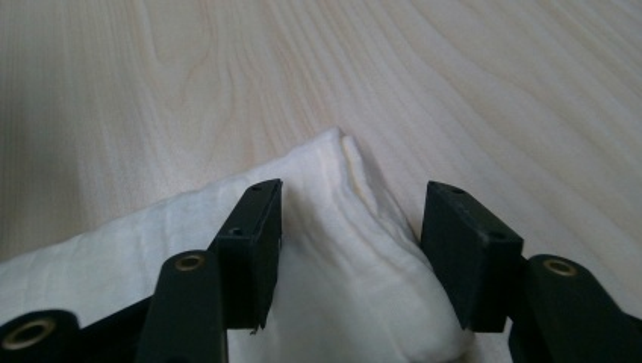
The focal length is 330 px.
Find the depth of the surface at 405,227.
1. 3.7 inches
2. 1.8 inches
1
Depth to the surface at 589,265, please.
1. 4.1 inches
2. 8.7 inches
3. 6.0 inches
1
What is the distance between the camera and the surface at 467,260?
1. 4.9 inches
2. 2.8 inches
2
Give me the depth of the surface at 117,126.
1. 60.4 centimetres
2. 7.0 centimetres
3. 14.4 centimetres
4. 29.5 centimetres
3
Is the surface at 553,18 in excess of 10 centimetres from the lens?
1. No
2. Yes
2
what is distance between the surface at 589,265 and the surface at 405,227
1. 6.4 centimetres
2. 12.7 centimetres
1
